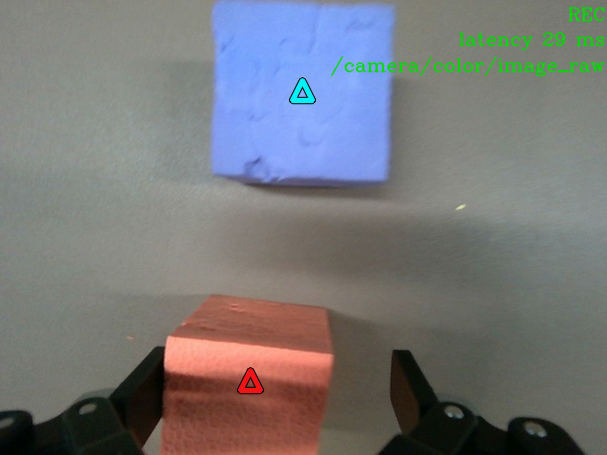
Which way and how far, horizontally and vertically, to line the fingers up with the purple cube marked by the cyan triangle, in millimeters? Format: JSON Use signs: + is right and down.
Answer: {"right_mm": 9, "down_mm": -113}
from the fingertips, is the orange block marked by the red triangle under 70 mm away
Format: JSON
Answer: {"estimate": true}
